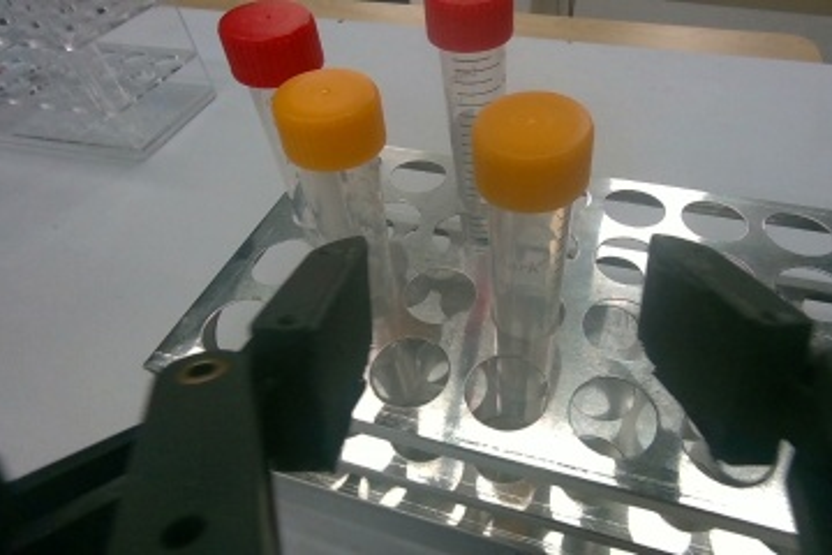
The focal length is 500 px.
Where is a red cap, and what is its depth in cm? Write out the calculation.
Pixel: (269, 31)
Endpoints: (227, 54), (314, 32)
Span in the image = √((314 - 227)² + (54 - 32)²) = 90 px
Actual span ≈ 1.9 cm
Distance from the camera = focal length × actual span / span in the image = 500 × 1.9 / 90 = 10.6 cm
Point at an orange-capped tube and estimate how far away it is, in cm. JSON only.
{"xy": [535, 126], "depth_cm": 8.3}
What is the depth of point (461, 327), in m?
0.125
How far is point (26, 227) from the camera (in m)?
0.270
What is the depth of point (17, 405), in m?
0.198
